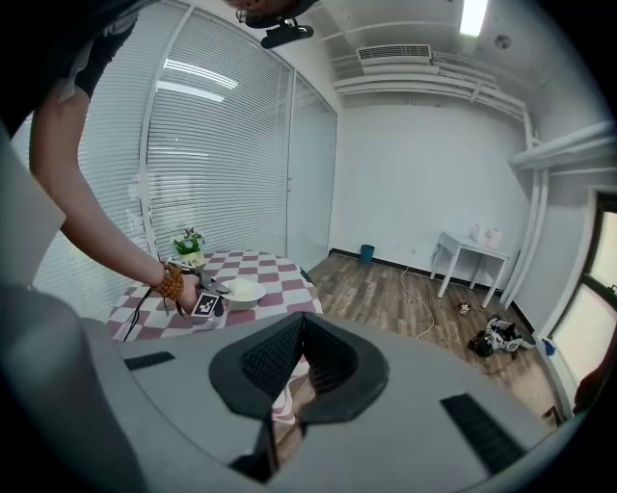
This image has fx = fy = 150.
<question>Compute the depth of point [270, 307] in camera coordinates. Report lengths in cm.</question>
<answer>approximately 41.9 cm</answer>
<question>At which pixel can you see a plate, and how far away, in cm?</question>
<answer>[245, 292], 41.4 cm</answer>
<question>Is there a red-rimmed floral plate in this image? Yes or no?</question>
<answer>no</answer>
<question>please estimate depth for point [220, 121]
Report lengths in cm.</question>
<answer>approximately 65.1 cm</answer>
